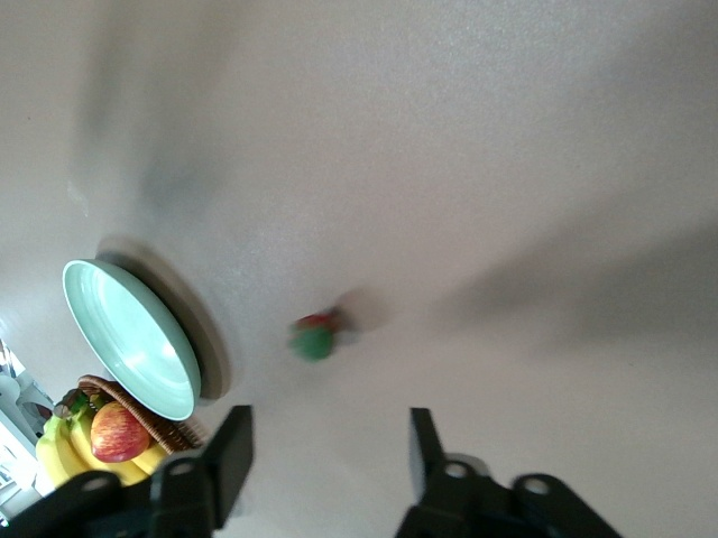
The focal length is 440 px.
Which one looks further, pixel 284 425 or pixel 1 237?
pixel 1 237

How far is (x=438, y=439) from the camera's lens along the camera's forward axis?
0.435 feet

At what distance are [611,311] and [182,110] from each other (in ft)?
0.875

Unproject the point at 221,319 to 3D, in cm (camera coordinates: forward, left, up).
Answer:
(36.8, 11.9, -4.2)

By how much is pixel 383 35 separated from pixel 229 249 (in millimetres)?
188

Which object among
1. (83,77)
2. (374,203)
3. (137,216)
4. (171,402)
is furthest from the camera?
(171,402)

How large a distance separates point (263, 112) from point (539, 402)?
21.9cm

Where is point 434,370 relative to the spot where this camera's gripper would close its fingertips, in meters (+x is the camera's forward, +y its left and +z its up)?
(0.099, -0.055, -0.001)

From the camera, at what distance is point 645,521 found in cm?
23.2

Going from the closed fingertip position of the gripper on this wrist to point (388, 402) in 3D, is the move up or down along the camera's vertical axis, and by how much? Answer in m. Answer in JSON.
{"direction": "down", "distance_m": 0.032}

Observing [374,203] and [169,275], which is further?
[169,275]

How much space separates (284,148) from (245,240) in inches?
3.29

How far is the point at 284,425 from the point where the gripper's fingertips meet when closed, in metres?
0.257

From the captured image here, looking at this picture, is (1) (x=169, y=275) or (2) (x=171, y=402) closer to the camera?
(1) (x=169, y=275)

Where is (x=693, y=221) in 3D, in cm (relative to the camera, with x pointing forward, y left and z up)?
(15.6, -12.1, 1.8)

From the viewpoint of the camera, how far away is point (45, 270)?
551 mm

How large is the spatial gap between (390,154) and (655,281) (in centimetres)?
12.6

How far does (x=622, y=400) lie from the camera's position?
0.673 feet

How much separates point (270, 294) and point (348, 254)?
87 mm

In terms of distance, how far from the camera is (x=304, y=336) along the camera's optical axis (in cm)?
28.3

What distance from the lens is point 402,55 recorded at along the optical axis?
0.184 meters

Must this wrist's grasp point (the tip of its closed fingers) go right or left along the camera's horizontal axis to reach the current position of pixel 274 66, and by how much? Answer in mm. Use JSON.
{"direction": "left", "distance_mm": 34}

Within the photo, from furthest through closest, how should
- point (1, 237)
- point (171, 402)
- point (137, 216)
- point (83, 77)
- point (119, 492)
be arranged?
point (1, 237) > point (171, 402) > point (137, 216) > point (83, 77) > point (119, 492)

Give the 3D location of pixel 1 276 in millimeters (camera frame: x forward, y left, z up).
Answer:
(672, 563, -9)

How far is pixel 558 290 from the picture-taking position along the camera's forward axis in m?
0.197

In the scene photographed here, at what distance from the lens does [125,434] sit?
0.519 metres

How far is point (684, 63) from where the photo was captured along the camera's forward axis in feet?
0.453
